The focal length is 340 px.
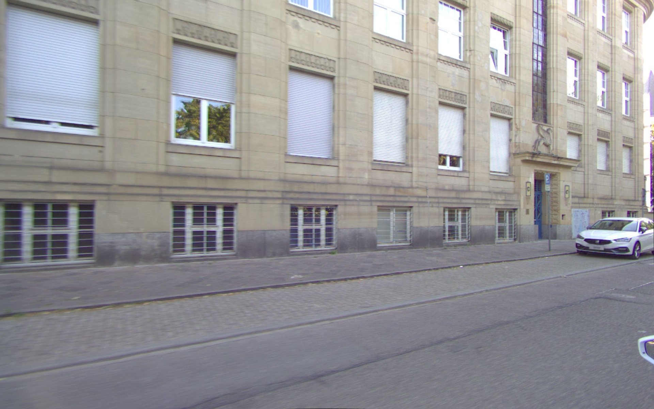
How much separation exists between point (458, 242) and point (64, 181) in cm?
1314

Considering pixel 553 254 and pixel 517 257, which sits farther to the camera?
pixel 553 254

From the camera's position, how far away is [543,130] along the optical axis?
1716 cm

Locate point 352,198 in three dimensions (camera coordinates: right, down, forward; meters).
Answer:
(0.78, -0.29, 11.31)

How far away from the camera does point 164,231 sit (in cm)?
847

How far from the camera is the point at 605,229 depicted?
12.5 m

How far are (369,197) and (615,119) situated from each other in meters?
20.1

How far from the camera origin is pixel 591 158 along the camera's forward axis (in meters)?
19.8

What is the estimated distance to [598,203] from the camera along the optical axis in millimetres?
20027

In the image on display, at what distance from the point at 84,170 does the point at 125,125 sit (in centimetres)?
137

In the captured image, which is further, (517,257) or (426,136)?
(426,136)

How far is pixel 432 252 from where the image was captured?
11496 mm

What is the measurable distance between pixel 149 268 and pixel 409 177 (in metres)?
9.20

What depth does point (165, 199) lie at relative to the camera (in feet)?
27.9

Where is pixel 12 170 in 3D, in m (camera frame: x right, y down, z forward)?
(-6.74, -0.75, 7.13)

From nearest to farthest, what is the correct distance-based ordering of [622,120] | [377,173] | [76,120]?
[76,120] → [377,173] → [622,120]

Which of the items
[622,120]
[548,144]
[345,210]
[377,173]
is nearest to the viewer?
[345,210]

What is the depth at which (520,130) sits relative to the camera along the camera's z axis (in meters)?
16.3

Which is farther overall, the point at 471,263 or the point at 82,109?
the point at 471,263

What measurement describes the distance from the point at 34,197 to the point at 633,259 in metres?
17.2

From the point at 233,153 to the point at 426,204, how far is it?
746 cm

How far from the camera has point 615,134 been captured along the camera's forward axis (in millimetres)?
21367

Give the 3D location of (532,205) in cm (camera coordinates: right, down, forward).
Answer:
(1077, -9, 1782)
